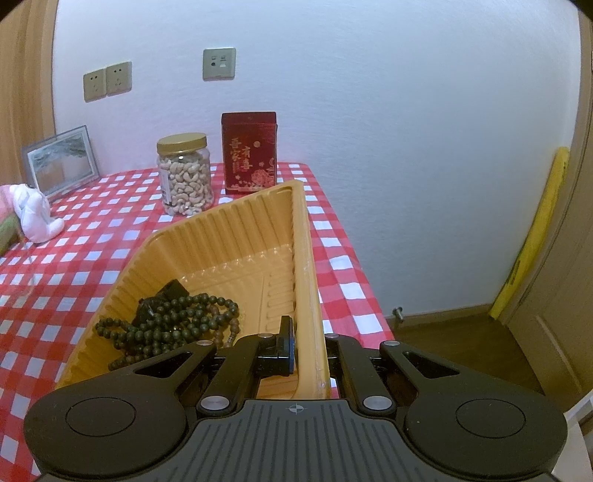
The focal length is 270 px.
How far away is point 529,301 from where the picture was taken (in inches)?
41.58

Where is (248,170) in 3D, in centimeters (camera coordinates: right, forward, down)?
(-9.1, 52.0, -16.8)

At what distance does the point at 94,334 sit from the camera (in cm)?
16.6

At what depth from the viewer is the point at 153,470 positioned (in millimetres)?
33

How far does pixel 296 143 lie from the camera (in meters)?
0.725

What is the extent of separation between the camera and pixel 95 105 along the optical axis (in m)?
0.554

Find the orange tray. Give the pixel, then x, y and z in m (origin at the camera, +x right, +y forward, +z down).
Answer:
(237, 237), at (-0.060, 0.285, -0.020)

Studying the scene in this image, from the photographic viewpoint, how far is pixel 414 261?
102.7 centimetres

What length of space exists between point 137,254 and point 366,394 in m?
0.265

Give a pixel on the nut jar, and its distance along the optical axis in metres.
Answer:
(184, 174), 0.431 metres

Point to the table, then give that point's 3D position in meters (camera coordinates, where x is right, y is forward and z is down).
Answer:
(93, 237), at (-0.366, 0.405, -0.035)

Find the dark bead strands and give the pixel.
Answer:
(167, 326)

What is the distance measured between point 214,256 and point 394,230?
2.557 feet

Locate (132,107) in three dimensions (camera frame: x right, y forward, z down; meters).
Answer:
(-0.450, 0.590, -0.413)

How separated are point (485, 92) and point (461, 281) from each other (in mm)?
853

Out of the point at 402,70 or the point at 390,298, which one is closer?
the point at 402,70

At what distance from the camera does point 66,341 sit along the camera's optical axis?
22.6 cm

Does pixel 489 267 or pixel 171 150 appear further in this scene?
pixel 489 267

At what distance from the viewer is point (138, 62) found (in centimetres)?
51.9

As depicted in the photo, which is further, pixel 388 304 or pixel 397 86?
pixel 388 304

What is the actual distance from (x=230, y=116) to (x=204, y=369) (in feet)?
1.593
